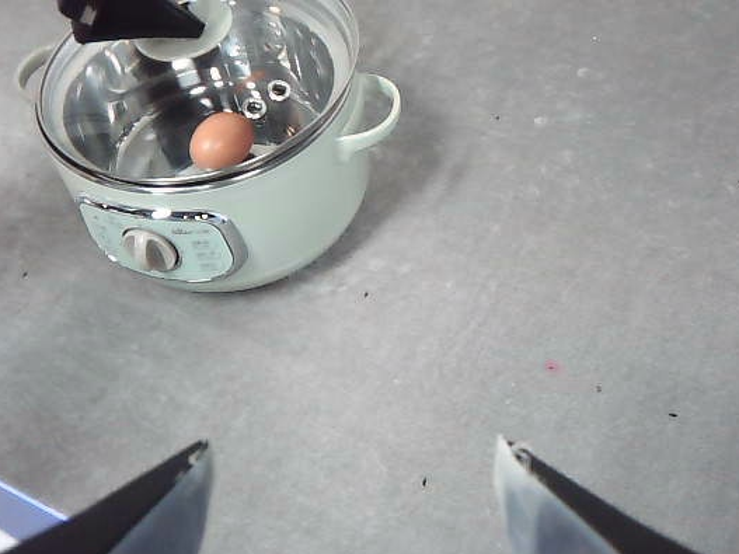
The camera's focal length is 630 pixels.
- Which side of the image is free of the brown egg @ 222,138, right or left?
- Right
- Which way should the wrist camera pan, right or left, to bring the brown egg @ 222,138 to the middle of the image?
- Left
